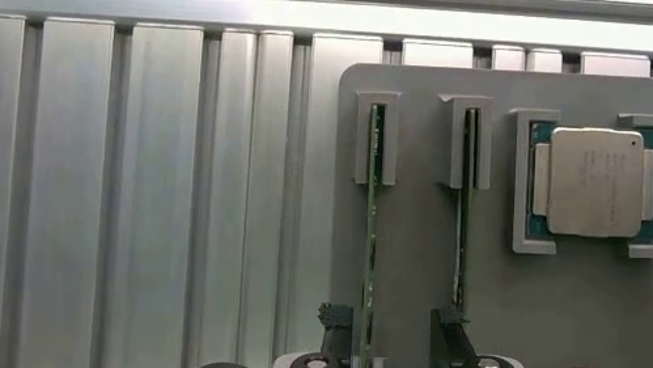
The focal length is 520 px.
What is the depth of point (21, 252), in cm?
22.0
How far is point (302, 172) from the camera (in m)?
0.223
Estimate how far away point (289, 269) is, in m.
0.222
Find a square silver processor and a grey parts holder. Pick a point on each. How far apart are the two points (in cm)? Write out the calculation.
Square silver processor: at (596, 186), depth ≈ 20.5 cm
Grey parts holder: at (610, 311), depth ≈ 21.7 cm
Difference in the image plane ≈ 5.5 cm
Depth difference = 21.7 − 20.5 = 1.2 cm
Distance = √(difference in the image plane² + depth difference²) = √(5.5² + 1.2²) = 5.6 cm
